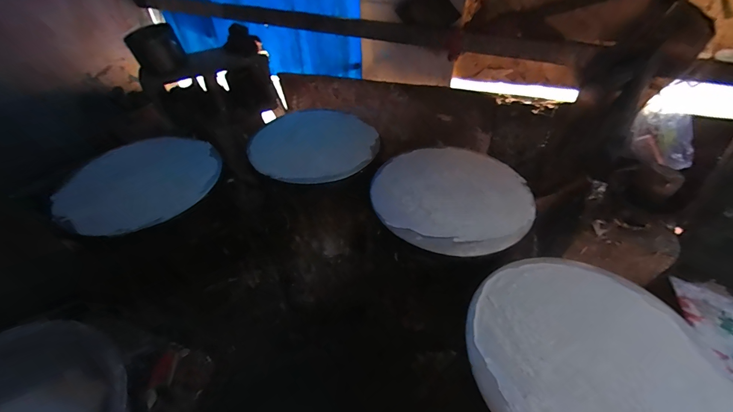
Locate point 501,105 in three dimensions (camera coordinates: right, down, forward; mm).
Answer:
(416, -309, 1023)

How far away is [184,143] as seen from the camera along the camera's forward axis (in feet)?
3.03

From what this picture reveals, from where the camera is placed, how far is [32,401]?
772mm

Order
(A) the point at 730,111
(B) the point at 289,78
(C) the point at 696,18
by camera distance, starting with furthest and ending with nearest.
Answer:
1. (B) the point at 289,78
2. (A) the point at 730,111
3. (C) the point at 696,18

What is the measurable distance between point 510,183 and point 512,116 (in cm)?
32.6

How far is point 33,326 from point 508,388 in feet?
3.27

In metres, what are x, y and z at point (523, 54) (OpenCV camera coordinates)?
(0.432, -0.416, 0.914)

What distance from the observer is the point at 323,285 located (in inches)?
47.60

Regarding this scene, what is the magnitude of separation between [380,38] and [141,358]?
3.655 feet

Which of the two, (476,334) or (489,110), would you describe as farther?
(489,110)

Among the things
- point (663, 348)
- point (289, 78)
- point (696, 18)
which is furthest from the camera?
point (289, 78)

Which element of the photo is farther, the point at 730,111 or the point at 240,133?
the point at 240,133

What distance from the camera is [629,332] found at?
531mm

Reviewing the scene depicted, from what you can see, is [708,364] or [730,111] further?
[730,111]

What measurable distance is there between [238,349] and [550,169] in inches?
48.69

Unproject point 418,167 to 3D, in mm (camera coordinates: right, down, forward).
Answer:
(134, -101, 865)

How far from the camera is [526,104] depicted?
3.242 ft

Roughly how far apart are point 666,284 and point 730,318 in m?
0.12

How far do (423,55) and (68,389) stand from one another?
4.271 feet

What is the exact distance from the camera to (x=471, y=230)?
2.310ft

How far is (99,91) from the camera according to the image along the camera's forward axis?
1241 millimetres

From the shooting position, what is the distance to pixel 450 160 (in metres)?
0.89

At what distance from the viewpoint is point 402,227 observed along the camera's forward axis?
0.72 metres
